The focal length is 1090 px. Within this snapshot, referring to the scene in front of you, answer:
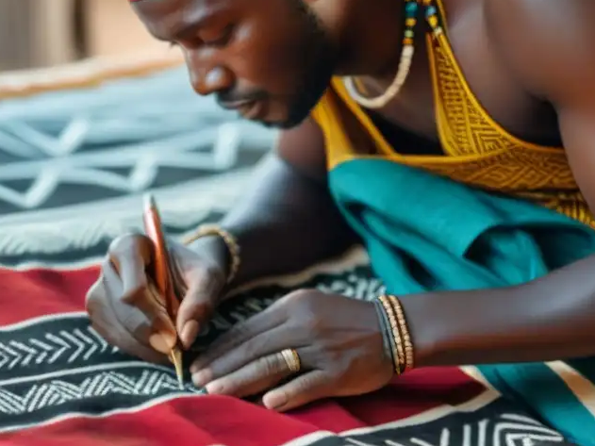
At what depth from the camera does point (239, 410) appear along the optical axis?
1081 mm

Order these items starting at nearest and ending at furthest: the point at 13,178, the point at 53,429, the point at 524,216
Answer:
1. the point at 53,429
2. the point at 524,216
3. the point at 13,178

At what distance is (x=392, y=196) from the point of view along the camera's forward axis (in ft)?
4.32

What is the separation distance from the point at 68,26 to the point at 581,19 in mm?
2072

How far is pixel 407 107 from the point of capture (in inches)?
51.8

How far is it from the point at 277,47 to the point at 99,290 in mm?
343

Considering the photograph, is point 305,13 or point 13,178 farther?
point 13,178

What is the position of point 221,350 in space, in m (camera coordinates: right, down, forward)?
(-0.08, 0.14, 1.17)

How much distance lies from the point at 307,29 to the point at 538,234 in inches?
14.1

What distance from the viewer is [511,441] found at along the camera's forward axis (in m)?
1.09

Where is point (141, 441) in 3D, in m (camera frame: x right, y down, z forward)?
(-0.15, 0.21, 1.02)

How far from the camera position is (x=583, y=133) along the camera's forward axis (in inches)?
41.4

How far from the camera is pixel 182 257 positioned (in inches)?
51.4

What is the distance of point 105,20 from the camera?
3.01 meters

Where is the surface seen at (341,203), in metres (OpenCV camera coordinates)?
(0.06, -0.03, 1.40)

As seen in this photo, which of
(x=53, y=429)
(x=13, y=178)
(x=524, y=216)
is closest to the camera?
(x=53, y=429)

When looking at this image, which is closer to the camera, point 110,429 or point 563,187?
point 110,429

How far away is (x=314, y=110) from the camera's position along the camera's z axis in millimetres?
1429

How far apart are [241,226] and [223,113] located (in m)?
0.60

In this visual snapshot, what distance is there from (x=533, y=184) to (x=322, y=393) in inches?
14.6

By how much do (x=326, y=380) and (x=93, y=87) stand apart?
1.15 m

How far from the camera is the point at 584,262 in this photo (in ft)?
3.56
